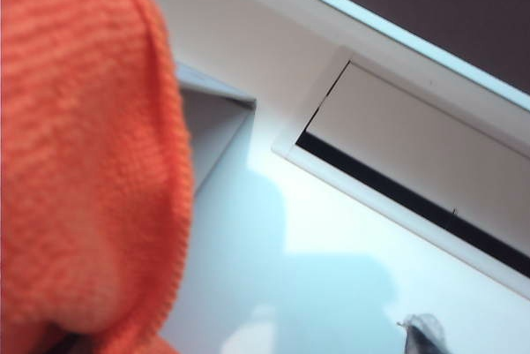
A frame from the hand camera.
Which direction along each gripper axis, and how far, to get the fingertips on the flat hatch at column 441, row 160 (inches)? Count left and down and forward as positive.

(-4.8, 2.6, 8.1)

